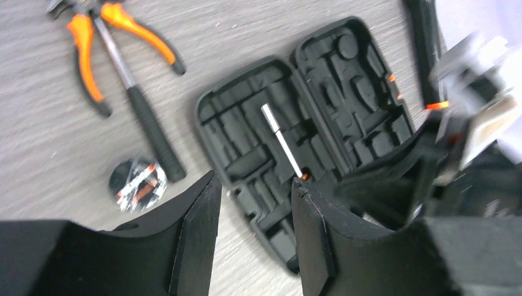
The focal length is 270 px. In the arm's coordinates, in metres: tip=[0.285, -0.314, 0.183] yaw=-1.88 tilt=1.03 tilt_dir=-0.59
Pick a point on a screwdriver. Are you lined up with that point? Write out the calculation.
Screwdriver: at (265, 108)
Spot straight below the gripper: (195, 177)
Error right in the image ~ 0.073 m
Error up in the image ~ 0.080 m
Image right, in the arm's axes = (cos(yaw), sin(yaw)) = (cos(-1.88), sin(-1.88)) = (-0.304, -0.953)
Image up, in the arm's axes = (-sin(yaw), cos(yaw)) = (0.953, -0.304)
Move = error right * image right + error up * image up = 0.073 * (-0.304, -0.953) + 0.080 * (0.953, -0.304) = (0.054, -0.094) m
Goal = tip + move = (0.285, -0.314) + (0.054, -0.094) = (0.339, -0.408) m
Distance to move = sqrt(0.054**2 + (-0.094)**2) = 0.108 m
Lined up (within 0.02 m)? 0.108 >= 0.02, so no
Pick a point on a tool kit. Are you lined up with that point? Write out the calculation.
Tool kit: at (329, 92)
Spot straight below the gripper: (195, 177)
Error right in the image ~ 0.168 m
Error up in the image ~ 0.112 m
Image right, in the arm's axes = (cos(yaw), sin(yaw)) = (cos(-1.88), sin(-1.88)) = (-0.304, -0.953)
Image up, in the arm's axes = (-sin(yaw), cos(yaw)) = (0.953, -0.304)
Move = error right * image right + error up * image up = 0.168 * (-0.304, -0.953) + 0.112 * (0.953, -0.304) = (0.056, -0.194) m
Goal = tip + move = (0.285, -0.314) + (0.056, -0.194) = (0.341, -0.508) m
Distance to move = sqrt(0.056**2 + (-0.194)**2) = 0.202 m
Lined up (within 0.02 m)? 0.202 >= 0.02, so no
